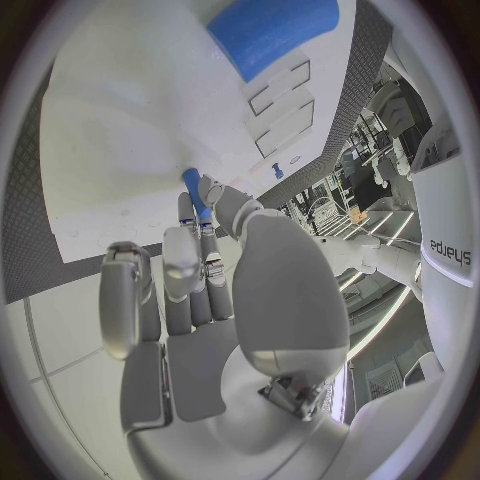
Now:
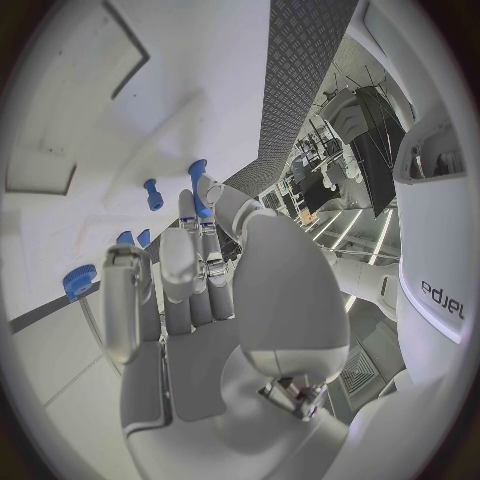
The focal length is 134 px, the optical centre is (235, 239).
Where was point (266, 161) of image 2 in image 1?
[325, 156]
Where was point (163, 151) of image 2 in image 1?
[287, 148]
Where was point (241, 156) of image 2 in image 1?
[313, 153]
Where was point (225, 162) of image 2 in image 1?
[305, 156]
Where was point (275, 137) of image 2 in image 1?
[333, 141]
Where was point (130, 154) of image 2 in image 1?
[277, 147]
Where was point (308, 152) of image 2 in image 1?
[358, 144]
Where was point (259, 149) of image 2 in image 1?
[323, 148]
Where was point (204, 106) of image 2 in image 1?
[307, 130]
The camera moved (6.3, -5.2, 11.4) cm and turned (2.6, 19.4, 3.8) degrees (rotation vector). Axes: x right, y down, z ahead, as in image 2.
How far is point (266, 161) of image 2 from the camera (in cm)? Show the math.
Match in image 1: (325, 156)
Lens distortion: too large to triangulate
Estimated depth: about 27.6 cm
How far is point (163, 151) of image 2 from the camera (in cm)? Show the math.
Match in image 1: (287, 148)
Lens distortion: too large to triangulate
Estimated depth: about 8.7 cm
